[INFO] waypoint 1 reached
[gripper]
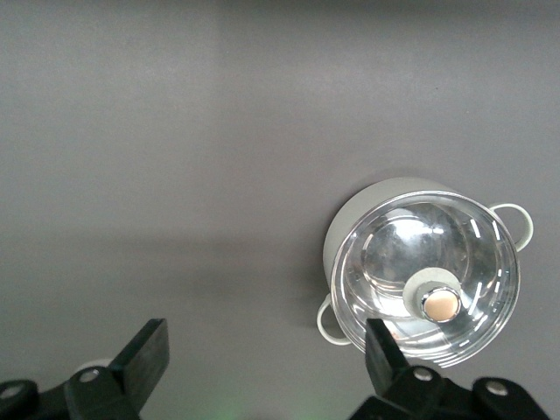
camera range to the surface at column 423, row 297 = 38.1 centimeters
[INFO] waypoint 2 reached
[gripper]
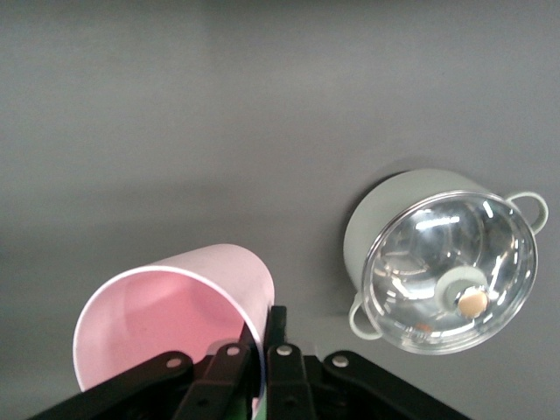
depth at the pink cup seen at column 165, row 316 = 17.4 centimeters
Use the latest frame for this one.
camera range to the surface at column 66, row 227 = 54.9 centimeters
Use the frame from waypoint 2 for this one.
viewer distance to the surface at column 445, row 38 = 47.8 centimeters
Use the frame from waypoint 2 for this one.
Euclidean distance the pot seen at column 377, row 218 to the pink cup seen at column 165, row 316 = 34.8 centimeters
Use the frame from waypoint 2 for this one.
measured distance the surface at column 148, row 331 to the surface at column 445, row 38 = 53.0 centimeters
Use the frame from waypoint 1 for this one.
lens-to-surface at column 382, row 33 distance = 49.8 centimeters
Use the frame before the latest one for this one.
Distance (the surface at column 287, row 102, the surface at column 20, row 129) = 44.2 centimeters
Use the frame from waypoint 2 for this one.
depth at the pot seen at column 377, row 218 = 46.2 centimeters
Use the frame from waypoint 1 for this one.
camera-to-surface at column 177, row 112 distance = 53.5 centimeters
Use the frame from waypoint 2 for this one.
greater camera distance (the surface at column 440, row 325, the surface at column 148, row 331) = the surface at column 440, row 325
